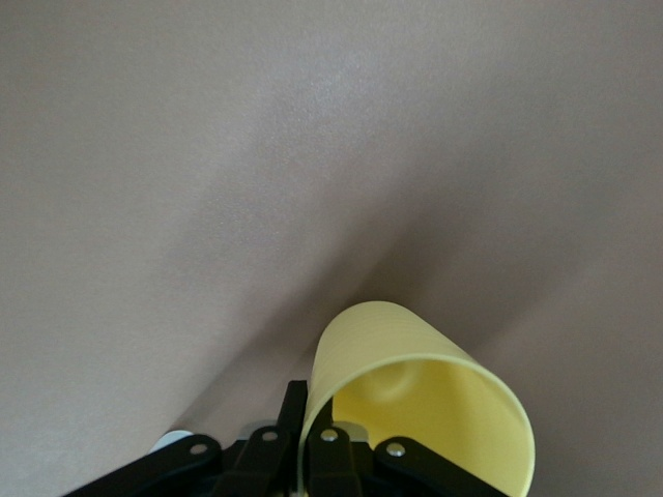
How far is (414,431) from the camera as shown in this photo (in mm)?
189

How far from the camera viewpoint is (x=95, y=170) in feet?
0.62

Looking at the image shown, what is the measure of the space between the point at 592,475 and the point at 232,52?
291 mm

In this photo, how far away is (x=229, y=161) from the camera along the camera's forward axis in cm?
18.8

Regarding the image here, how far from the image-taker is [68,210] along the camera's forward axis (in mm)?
191

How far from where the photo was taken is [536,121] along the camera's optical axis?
0.19m

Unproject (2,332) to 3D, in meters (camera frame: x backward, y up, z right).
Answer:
(-0.203, -0.041, -0.169)

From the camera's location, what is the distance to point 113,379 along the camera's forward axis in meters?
0.21

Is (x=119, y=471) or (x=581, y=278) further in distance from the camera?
(x=581, y=278)

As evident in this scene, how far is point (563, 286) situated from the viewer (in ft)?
0.66

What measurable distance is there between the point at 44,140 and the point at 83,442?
15.8 cm

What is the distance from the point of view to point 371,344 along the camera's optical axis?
0.458 feet

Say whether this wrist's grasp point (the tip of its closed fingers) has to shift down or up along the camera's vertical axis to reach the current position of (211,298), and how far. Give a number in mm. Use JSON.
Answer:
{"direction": "up", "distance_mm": 39}

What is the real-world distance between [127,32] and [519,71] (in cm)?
17.7

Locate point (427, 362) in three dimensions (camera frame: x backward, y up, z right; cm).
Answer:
(-20.5, -5.6, 4.7)

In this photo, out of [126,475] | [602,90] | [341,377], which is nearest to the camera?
[126,475]

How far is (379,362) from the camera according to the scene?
0.12 metres

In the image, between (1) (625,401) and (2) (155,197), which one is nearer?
(2) (155,197)

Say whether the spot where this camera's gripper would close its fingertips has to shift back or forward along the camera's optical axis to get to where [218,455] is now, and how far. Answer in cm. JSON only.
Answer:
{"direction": "back", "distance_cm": 5.2}

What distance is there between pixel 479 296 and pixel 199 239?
0.465 feet

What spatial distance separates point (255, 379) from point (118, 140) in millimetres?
135

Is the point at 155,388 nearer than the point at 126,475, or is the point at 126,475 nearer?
the point at 126,475

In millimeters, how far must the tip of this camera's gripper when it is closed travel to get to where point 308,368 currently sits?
44

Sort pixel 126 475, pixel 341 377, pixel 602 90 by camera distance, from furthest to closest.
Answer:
pixel 602 90 > pixel 341 377 > pixel 126 475

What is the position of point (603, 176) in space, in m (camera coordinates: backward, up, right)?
(-0.191, 0.037, 0.129)

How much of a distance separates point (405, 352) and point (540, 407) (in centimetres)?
13.6

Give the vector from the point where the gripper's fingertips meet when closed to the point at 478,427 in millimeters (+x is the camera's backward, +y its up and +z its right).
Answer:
(-1, -10, 70)
